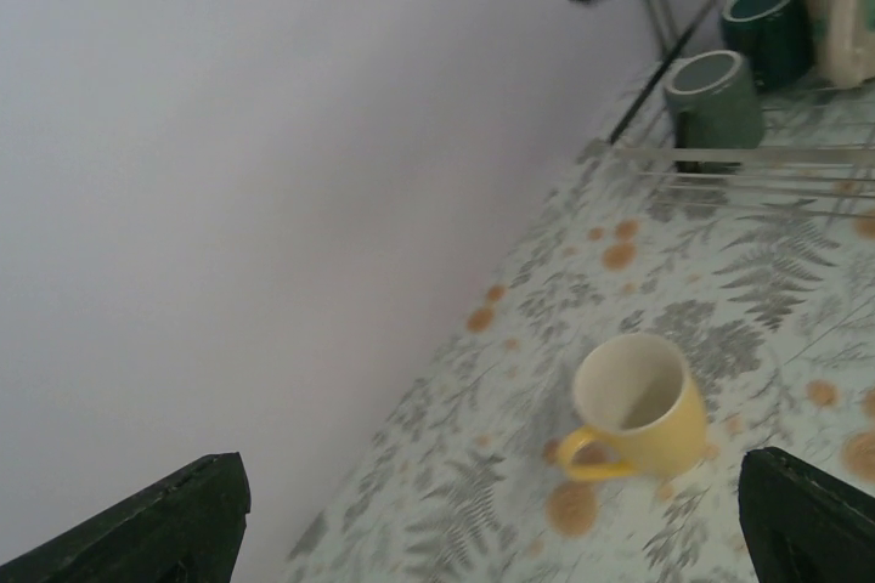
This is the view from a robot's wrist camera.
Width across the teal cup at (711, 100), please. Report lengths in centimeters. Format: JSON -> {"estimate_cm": 8.2}
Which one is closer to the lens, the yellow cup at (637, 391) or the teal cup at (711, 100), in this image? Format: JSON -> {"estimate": "yellow cup"}
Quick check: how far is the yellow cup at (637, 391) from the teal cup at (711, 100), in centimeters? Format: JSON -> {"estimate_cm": 29.7}
